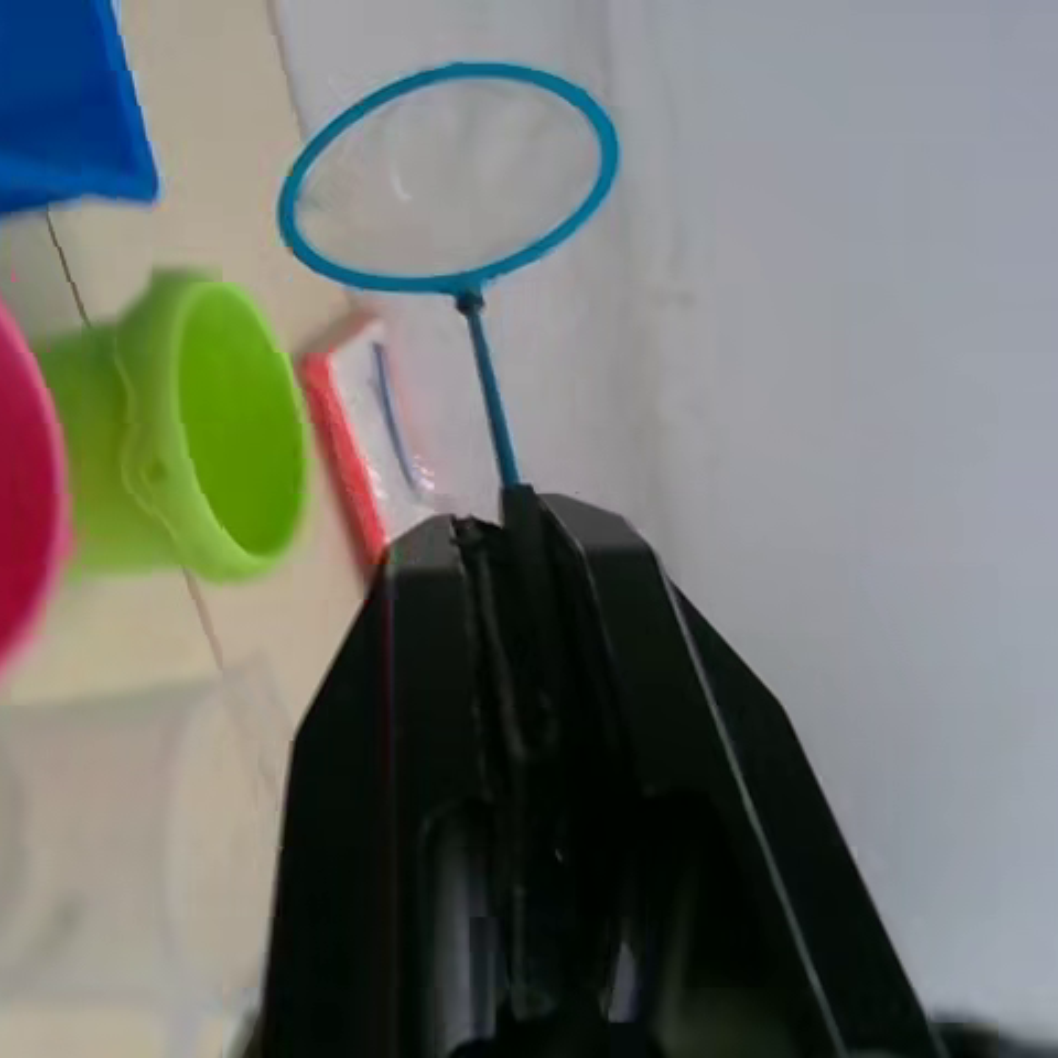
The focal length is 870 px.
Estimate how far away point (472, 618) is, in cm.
7.0
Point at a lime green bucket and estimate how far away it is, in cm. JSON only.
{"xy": [137, 417], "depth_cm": 25.7}
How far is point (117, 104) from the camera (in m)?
0.287
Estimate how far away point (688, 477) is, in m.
0.774
